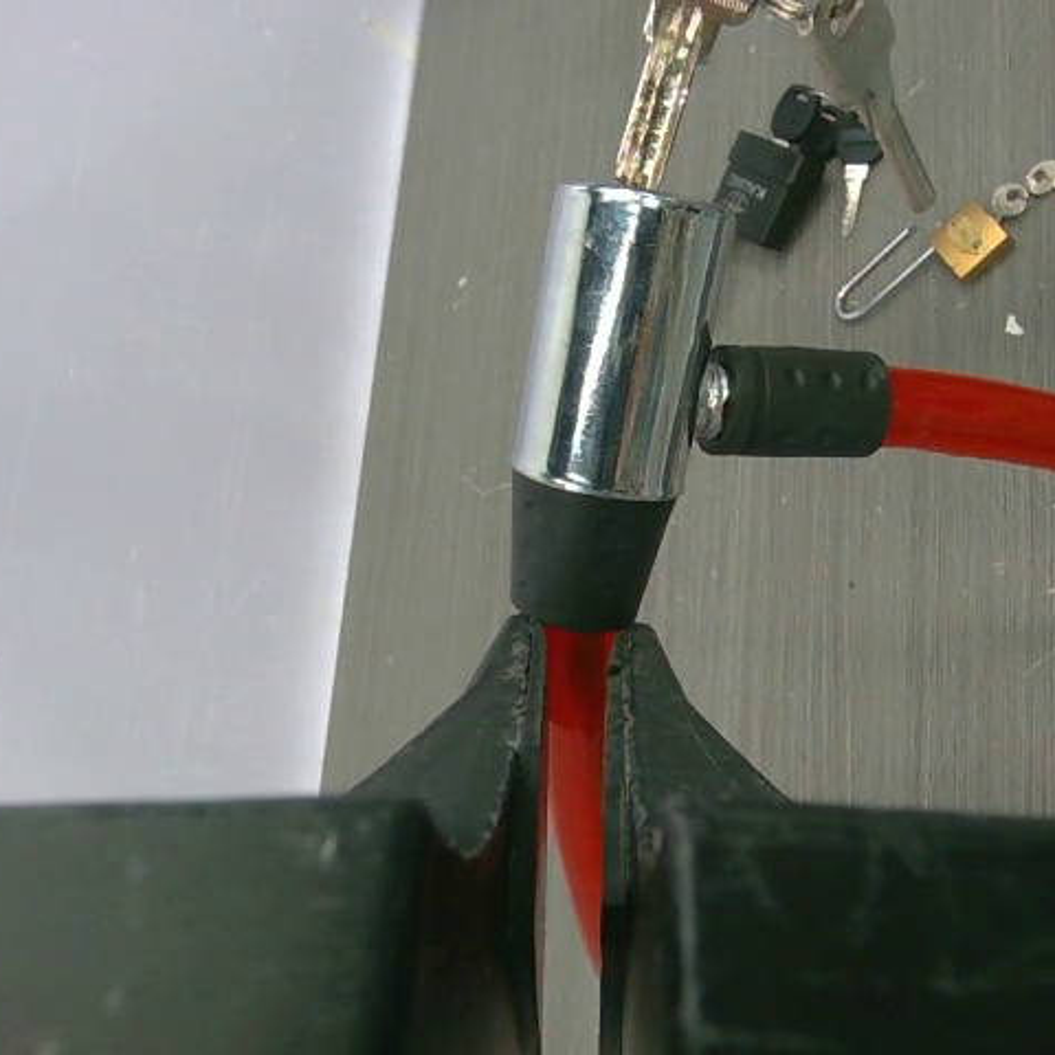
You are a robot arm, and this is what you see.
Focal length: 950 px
Input: If they were matching objects, which would take up fewer pixels in this wrist-camera shot, the chrome cylinder located at (638, 242) or the small silver key located at (1051, 176)?
Output: the small silver key
Input: If the robot shifts sideways to the camera's right, does it go away from or toward the small silver key located at (1051, 176)?
Output: toward
Input: If the image is rotated 180 degrees, which side of the chrome cylinder located at (638, 242) does the small silver key located at (1051, 176) end up on: right or left?
Output: left
Input: Suppose a radar at the camera lens pinged once. Would the echo off the small silver key located at (1051, 176) arrive after the echo off the chrome cylinder located at (638, 242)?
Output: yes
